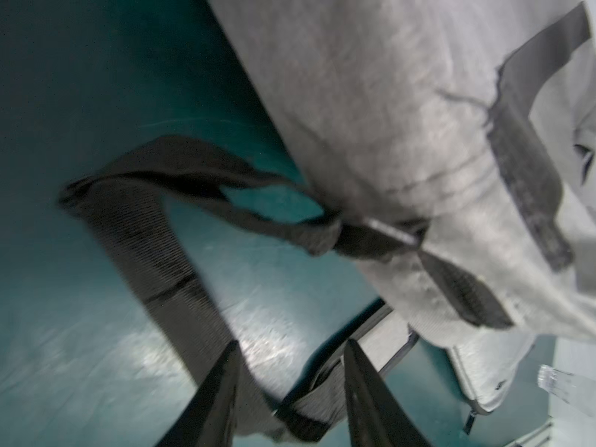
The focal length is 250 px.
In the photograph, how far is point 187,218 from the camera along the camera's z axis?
14.3 centimetres

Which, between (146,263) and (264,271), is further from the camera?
(264,271)

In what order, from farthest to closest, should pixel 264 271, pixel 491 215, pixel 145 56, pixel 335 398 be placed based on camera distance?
1. pixel 335 398
2. pixel 264 271
3. pixel 145 56
4. pixel 491 215

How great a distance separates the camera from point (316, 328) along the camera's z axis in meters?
0.200

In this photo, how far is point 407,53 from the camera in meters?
0.062

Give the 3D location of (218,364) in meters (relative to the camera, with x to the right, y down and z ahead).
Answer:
(-0.026, 0.043, 0.081)

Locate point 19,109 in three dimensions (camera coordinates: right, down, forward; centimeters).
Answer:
(-12.0, -4.6, 10.4)

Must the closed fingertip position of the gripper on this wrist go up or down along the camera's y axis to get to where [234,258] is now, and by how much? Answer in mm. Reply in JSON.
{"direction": "up", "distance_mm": 28}

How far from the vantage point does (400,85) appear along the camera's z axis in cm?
6.5

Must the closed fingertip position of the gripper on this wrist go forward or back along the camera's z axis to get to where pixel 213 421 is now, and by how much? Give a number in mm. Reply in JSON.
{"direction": "back", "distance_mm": 32}

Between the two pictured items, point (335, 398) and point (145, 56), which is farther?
point (335, 398)

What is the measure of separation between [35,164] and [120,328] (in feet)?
0.270

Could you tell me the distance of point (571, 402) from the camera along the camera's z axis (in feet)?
1.692

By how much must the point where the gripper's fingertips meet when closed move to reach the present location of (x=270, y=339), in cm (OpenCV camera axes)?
(-1.8, 2.8, 8.2)

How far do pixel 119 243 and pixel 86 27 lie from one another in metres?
0.096

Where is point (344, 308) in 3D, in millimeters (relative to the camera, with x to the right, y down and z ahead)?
(39, 68, 216)

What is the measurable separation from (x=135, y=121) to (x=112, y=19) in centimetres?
4.5

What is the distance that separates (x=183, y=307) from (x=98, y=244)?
0.053 m

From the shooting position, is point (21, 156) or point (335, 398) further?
point (335, 398)

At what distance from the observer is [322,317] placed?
203 millimetres

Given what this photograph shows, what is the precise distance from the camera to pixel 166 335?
0.142m

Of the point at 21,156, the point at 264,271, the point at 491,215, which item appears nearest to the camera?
the point at 491,215

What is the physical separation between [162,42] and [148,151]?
57 mm

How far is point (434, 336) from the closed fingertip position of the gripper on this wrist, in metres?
0.062

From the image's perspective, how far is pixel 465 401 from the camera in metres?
0.353

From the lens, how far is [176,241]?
14.1 cm
